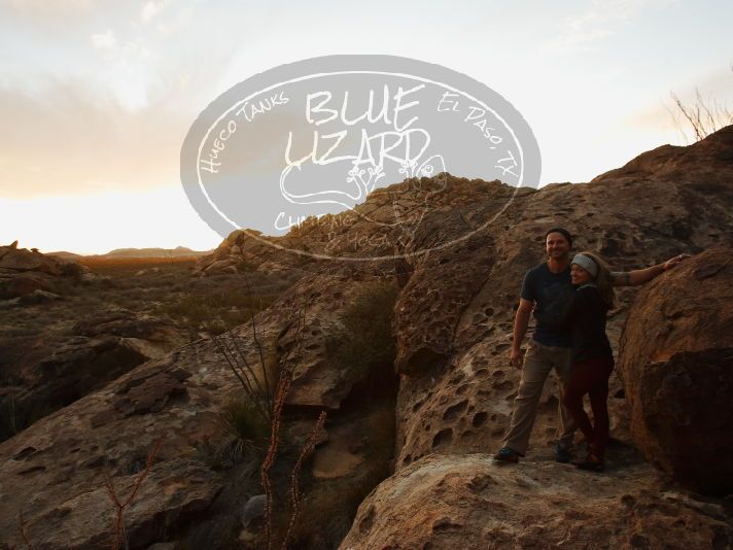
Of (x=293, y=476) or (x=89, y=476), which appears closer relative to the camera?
(x=293, y=476)

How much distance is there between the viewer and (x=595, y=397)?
3450mm

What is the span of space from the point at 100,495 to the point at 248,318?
7.74 metres

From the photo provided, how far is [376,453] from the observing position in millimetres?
6165

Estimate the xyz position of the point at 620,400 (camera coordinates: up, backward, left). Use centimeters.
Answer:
(-99, -402, -201)

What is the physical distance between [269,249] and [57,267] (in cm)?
1080

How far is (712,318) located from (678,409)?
523 millimetres

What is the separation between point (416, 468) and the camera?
12.6 ft

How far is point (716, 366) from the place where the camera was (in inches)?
103

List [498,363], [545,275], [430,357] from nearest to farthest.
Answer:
[545,275], [498,363], [430,357]

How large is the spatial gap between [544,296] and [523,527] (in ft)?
5.58

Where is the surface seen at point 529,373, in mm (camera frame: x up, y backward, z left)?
(-743, -3829, -1231)

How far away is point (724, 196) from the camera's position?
6.91 m

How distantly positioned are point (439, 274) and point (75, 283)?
22.7 meters

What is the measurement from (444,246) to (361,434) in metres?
2.97

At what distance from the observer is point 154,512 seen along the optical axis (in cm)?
530

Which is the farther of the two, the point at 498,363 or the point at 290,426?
the point at 290,426

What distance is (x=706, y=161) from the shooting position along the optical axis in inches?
305

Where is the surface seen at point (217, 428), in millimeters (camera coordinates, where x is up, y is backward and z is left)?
(-2050, -6710, 1982)

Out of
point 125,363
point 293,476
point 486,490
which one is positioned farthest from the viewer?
point 125,363

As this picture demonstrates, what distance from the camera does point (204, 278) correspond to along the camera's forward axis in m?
27.3

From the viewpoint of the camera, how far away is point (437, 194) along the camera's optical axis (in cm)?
1609

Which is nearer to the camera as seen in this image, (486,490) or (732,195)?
(486,490)
